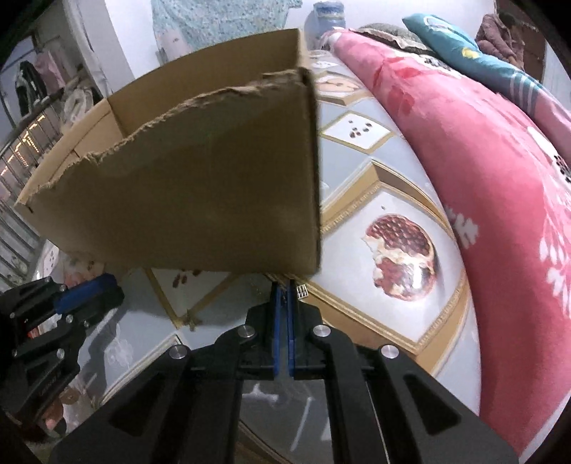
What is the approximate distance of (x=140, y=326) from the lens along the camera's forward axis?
0.13 m

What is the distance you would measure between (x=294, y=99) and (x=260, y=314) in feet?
0.27

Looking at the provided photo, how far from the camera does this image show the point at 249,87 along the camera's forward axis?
42 mm

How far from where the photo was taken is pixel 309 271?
13.1cm

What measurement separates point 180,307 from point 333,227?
0.12 m

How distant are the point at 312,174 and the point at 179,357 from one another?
7.7 cm

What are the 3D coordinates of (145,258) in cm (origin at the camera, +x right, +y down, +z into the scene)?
(-9.8, 1.6, 13.4)

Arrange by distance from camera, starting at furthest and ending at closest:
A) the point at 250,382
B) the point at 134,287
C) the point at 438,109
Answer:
the point at 438,109 > the point at 134,287 > the point at 250,382

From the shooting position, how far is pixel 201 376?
2.36 inches

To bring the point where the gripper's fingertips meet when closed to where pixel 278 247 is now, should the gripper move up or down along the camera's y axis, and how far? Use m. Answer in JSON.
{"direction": "up", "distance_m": 0.031}

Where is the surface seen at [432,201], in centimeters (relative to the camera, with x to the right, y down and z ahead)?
(12.3, -2.9, 15.0)

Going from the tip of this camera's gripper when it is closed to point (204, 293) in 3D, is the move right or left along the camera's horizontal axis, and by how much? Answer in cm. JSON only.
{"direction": "left", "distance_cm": 5.4}

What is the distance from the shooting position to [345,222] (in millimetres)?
148

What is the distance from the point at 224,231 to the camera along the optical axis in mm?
95

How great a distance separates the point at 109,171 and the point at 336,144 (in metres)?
0.19

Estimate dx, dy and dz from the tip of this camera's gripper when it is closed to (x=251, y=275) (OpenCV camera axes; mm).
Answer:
(-22, -11, 11)

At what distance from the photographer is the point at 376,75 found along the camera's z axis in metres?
0.30

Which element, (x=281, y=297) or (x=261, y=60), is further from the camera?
(x=261, y=60)

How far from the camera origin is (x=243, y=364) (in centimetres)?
6.5

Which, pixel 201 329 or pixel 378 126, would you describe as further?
pixel 378 126

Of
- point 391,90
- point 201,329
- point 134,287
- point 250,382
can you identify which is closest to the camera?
point 250,382

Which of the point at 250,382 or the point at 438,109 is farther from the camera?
the point at 438,109

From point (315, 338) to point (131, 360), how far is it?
14.1 cm

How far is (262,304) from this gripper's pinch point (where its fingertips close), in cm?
3.3

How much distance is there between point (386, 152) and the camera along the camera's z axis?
0.18m

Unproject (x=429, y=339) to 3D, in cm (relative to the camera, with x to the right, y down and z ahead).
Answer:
(8.5, 6.0, 9.7)

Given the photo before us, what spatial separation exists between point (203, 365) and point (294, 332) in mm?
37
